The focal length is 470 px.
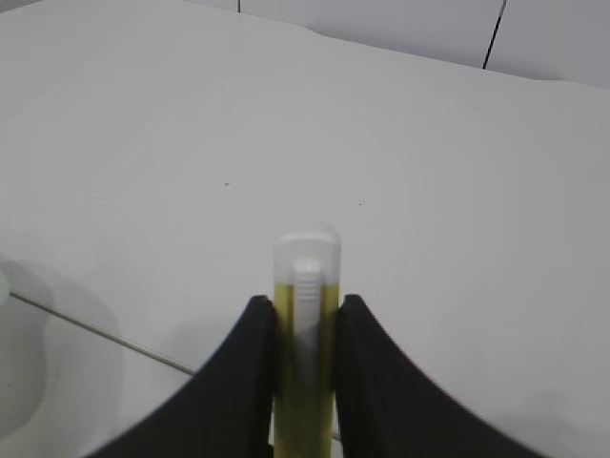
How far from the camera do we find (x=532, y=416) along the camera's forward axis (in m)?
0.256

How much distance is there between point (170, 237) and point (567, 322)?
0.924ft

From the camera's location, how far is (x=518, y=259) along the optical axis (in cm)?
35.4

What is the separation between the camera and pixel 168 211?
1.231ft

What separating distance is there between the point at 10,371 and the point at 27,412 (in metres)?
0.030

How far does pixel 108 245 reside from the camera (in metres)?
0.341

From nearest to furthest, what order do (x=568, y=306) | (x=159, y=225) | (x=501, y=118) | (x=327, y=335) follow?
(x=327, y=335), (x=568, y=306), (x=159, y=225), (x=501, y=118)

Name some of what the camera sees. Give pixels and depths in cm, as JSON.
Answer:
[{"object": "slim yellow-and-white plastic utility knife", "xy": [306, 286], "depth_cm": 11.0}]

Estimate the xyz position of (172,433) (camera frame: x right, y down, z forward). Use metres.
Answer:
(-0.018, 0.030, 0.063)

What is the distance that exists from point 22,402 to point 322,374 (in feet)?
0.691

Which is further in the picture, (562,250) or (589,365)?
(562,250)

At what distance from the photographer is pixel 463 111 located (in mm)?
548

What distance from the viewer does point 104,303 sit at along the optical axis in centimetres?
30.0

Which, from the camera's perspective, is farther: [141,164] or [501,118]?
[501,118]

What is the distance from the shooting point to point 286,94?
0.556 meters

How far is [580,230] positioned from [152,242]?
0.340 meters

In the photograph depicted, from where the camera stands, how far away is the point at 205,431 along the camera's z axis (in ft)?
0.210

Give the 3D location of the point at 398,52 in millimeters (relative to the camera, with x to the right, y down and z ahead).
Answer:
(135, -231, 690)
